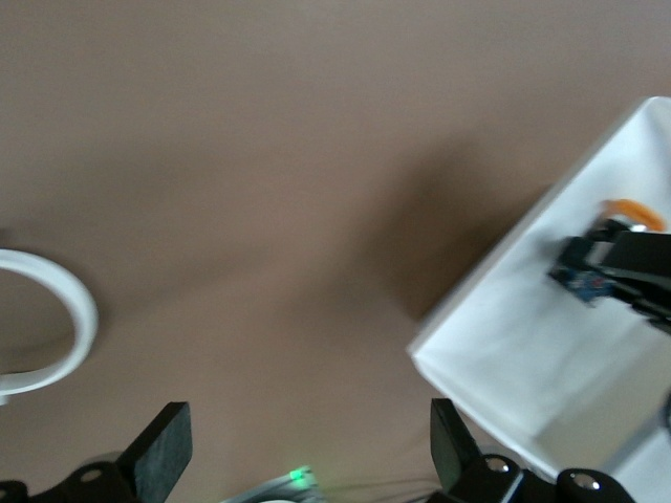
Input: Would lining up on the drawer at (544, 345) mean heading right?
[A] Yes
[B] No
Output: A
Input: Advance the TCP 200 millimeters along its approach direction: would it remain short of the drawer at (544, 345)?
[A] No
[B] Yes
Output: B
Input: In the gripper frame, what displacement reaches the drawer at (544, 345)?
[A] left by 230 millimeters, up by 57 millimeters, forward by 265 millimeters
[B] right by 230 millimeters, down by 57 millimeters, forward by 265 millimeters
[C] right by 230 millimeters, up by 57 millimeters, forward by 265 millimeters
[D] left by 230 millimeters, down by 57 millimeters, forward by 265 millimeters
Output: B
